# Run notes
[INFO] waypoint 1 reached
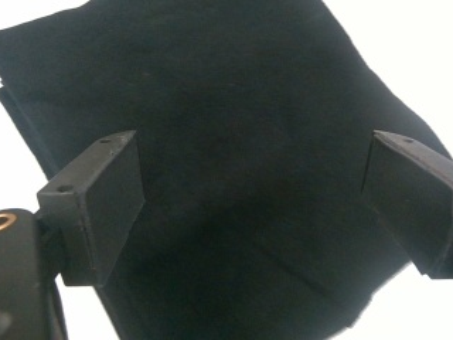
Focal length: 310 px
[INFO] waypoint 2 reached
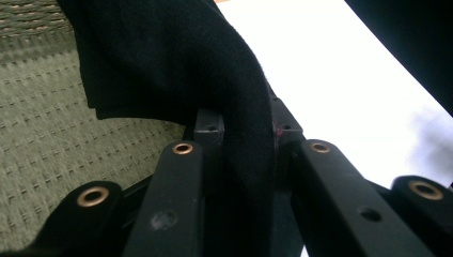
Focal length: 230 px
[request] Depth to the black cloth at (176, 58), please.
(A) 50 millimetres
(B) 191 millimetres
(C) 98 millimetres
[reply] C
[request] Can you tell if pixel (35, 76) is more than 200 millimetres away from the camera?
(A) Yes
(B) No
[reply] A
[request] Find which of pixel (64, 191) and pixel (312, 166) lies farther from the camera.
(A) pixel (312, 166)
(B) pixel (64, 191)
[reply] B
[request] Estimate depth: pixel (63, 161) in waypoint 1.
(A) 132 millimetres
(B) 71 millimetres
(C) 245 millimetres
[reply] A
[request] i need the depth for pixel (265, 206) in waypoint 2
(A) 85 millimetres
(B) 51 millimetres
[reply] A
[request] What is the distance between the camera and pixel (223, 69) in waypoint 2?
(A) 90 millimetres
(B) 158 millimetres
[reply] A
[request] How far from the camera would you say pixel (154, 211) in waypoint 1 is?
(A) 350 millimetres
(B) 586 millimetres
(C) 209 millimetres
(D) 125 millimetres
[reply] D
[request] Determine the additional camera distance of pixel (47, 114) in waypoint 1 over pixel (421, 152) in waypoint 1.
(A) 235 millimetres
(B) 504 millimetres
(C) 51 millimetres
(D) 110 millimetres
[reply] C
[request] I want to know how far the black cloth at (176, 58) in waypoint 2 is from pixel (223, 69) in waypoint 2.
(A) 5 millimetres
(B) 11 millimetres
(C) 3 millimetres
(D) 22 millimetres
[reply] D
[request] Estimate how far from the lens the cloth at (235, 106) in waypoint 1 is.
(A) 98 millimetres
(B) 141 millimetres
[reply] B
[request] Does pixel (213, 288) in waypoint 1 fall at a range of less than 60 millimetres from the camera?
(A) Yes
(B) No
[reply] B
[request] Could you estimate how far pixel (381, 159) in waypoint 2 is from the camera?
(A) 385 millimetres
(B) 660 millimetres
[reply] A
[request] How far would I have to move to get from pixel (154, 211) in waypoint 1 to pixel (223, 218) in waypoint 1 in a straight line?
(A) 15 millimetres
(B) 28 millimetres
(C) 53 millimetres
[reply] B
